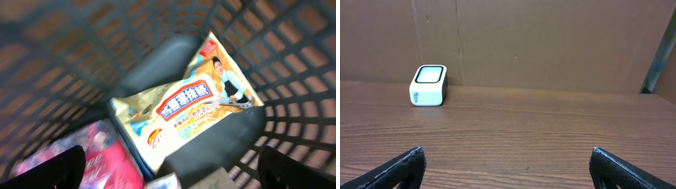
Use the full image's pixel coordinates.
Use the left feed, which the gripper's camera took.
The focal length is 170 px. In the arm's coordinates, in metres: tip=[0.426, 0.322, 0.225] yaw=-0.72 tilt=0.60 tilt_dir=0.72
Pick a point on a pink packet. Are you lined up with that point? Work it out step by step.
Pink packet: at (100, 157)
Spot straight below the gripper: (158, 132)
Offset right in the picture ≈ -0.078 m
Offset up in the picture ≈ -0.031 m
Picture right, in the arm's axes = (cos(yaw), sin(yaw)) = (cos(-0.72), sin(-0.72)) = (0.752, -0.659)
Picture up, in the arm's axes = (-sin(yaw), cos(yaw)) = (0.659, 0.752)
Move = offset right × picture right + offset up × picture up = -0.078 × (0.752, -0.659) + (-0.031) × (0.659, 0.752) = (-0.079, 0.028) m
New position = tip + move = (0.426, 0.322) + (-0.079, 0.028) = (0.347, 0.350) m
Length of the move = √((-0.079)² + 0.028²) = 0.084 m
Lined up (within 0.02 m)? 0.084 ≥ 0.02, so no
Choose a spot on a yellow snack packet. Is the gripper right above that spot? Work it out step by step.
Yellow snack packet: at (194, 107)
Spot straight below the gripper: (158, 132)
Offset right in the picture ≈ 0.052 m
Offset up in the picture ≈ 0.038 m
Picture right, in the arm's axes = (cos(yaw), sin(yaw)) = (cos(-0.72), sin(-0.72)) = (0.752, -0.659)
Picture up, in the arm's axes = (-sin(yaw), cos(yaw)) = (0.659, 0.752)
Move = offset right × picture right + offset up × picture up = 0.052 × (0.752, -0.659) + 0.038 × (0.659, 0.752) = (0.064, -0.006) m
New position = tip + move = (0.426, 0.322) + (0.064, -0.006) = (0.490, 0.316) m
Length of the move = √(0.064² + (-0.006)²) = 0.064 m
Lined up (within 0.02 m)? 0.064 ≥ 0.02, so no
